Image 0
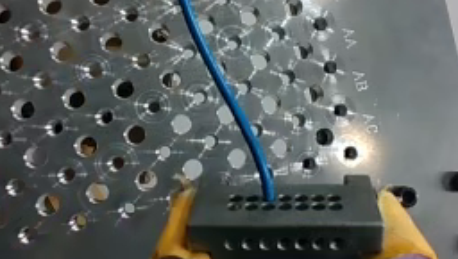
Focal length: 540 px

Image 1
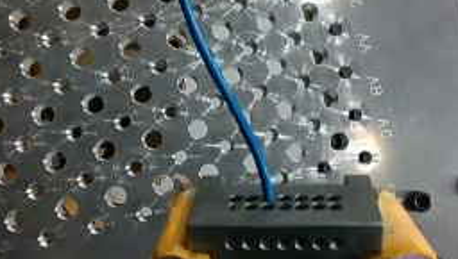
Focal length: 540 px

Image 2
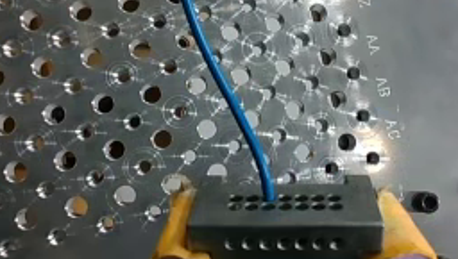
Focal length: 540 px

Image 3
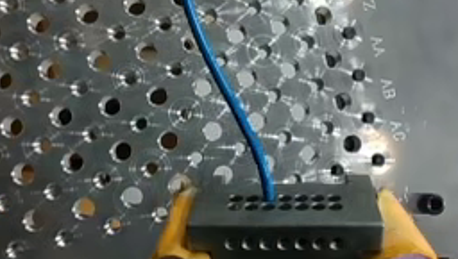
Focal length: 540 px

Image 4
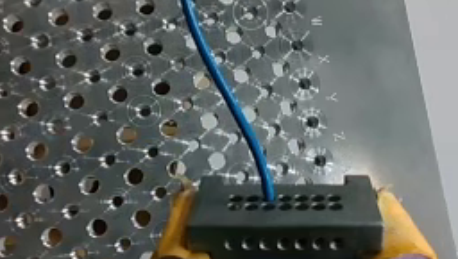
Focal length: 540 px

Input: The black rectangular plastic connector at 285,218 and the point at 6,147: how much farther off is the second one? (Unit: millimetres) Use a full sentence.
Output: With the black rectangular plastic connector at 285,218 set to zero depth, the point at 6,147 sits at 143 mm.
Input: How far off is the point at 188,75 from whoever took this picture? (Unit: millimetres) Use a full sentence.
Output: From the viewpoint of this photo, the point at 188,75 is 266 mm away.
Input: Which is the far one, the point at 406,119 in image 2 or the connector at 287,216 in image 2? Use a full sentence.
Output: Of the point at 406,119 in image 2 and the connector at 287,216 in image 2, the one farther from the camera is the point at 406,119 in image 2.
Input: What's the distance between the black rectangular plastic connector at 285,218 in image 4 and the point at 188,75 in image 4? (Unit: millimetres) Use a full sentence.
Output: The distance separating the black rectangular plastic connector at 285,218 in image 4 and the point at 188,75 in image 4 is roughly 162 mm.
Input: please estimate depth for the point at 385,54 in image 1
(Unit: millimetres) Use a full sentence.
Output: As far as I can tell, the point at 385,54 in image 1 is 244 mm from the camera.
